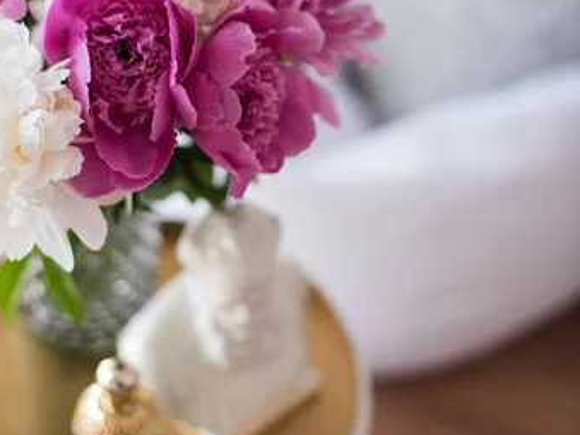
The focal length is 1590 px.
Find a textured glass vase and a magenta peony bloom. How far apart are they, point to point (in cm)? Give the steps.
Textured glass vase: pixel (98, 288), depth ≈ 128.8 cm
Magenta peony bloom: pixel (122, 76), depth ≈ 96.9 cm
Difference across the image ≈ 17.0 cm
Depth difference = 128.8 − 96.9 = 31.9 cm
Total distance = √(difference across the image² + depth difference²) = √(17.0² + 31.9²) = 36.1 cm
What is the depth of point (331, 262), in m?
1.567
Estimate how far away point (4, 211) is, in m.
0.970
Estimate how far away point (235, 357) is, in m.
1.269
